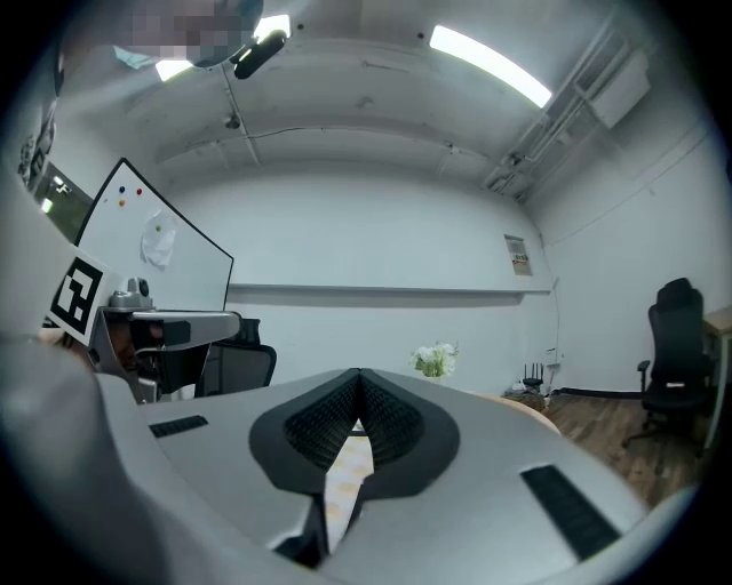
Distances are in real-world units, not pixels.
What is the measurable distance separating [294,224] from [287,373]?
1.34 meters

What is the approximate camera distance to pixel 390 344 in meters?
1.47

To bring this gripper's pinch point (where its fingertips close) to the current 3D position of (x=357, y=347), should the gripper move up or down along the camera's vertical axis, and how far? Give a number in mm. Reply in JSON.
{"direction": "down", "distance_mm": 479}

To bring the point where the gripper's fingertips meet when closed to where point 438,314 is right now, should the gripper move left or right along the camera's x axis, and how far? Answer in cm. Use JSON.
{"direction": "right", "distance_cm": 73.3}

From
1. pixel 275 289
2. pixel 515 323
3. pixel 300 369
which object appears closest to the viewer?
pixel 300 369

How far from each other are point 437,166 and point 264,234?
2.15m

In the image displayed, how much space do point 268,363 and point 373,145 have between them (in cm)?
225.0

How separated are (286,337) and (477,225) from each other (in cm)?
234.9

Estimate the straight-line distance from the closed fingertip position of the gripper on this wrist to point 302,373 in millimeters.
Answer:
1494

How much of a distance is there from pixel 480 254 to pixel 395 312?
1.16m

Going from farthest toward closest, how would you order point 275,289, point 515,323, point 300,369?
point 515,323
point 275,289
point 300,369

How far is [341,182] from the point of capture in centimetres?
170.4

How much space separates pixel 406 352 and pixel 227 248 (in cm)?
195.1

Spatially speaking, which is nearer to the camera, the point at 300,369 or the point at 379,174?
the point at 300,369

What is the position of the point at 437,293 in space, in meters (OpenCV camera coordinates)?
(0.735, 0.068, 1.639)

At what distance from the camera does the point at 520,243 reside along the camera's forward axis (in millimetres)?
1802

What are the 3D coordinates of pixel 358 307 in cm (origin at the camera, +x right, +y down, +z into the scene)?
(-4.5, 19.4, 153.2)

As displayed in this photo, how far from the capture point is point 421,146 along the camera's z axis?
5.260 feet

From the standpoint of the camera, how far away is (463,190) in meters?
1.90

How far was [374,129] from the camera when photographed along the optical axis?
4.462 ft

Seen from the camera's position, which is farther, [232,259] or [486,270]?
[486,270]

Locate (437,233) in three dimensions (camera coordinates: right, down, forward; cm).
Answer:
(75.6, -53.9, 164.9)

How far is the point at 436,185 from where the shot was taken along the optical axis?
184.8 centimetres

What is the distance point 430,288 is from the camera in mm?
1489

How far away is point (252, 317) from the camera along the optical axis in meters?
1.40

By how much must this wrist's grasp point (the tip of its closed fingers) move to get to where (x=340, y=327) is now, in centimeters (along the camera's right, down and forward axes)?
(-19.6, 30.6, 136.4)

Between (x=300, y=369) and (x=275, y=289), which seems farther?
(x=275, y=289)
